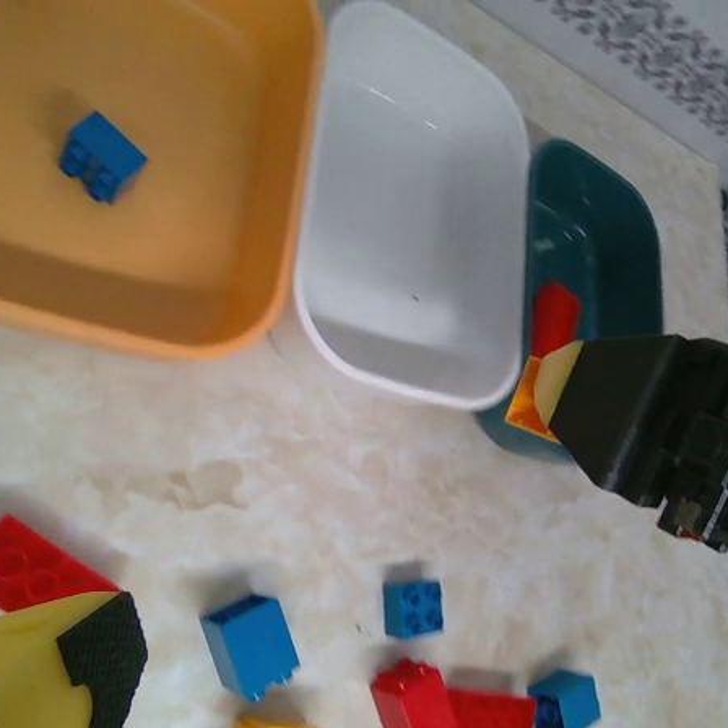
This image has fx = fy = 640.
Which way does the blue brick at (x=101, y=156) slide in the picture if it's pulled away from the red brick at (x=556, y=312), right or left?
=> left
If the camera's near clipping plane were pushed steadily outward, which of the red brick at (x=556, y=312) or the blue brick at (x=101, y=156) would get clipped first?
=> the blue brick
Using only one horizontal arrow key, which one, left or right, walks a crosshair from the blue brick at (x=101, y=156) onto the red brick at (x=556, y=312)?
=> right
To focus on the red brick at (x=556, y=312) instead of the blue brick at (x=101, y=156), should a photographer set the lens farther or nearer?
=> farther
